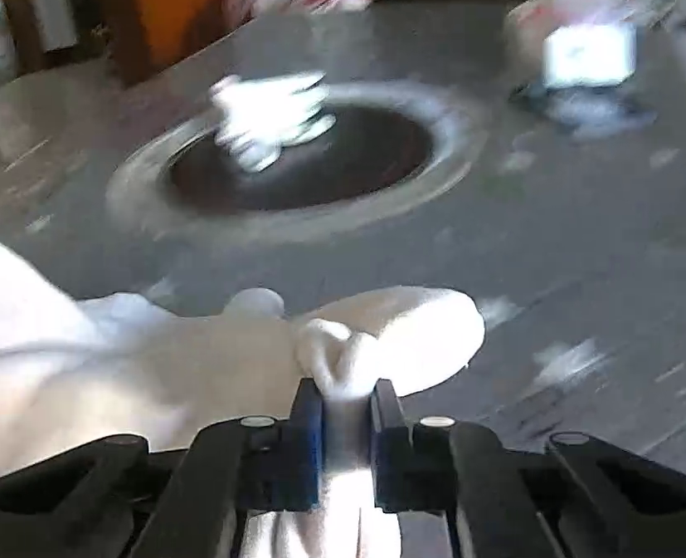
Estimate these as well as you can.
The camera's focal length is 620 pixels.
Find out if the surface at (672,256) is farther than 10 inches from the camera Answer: yep
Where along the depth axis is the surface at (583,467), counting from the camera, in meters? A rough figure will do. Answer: 0.08 meters.
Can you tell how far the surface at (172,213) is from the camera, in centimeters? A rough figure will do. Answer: I'd estimate 44 centimeters.
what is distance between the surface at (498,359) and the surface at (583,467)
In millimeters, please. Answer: approx 199 millimeters
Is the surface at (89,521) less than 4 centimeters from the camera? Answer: nope
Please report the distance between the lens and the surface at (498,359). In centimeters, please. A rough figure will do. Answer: It's 27 centimeters away.
